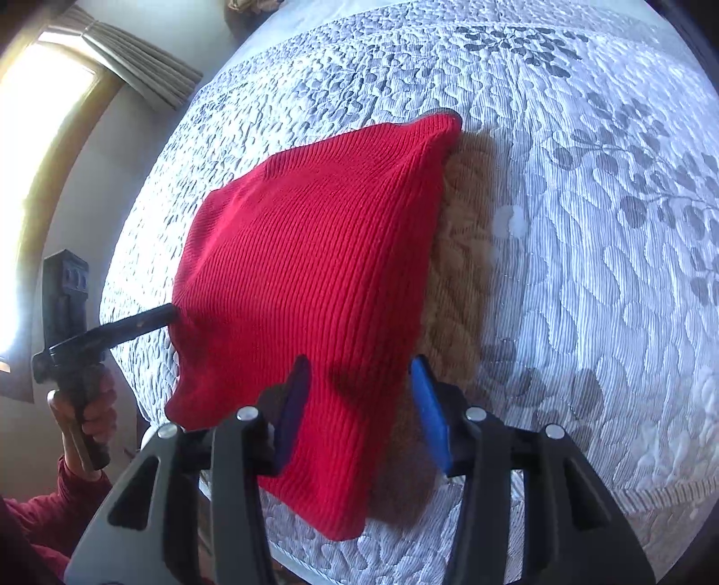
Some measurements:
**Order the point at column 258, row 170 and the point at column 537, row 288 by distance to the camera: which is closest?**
the point at column 537, row 288

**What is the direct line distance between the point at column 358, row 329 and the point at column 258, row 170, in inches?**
7.9 in

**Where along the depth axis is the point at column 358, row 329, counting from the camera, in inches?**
5.0 in

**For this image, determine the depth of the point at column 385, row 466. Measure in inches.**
5.6 in

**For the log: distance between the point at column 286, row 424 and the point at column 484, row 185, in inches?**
7.1 in

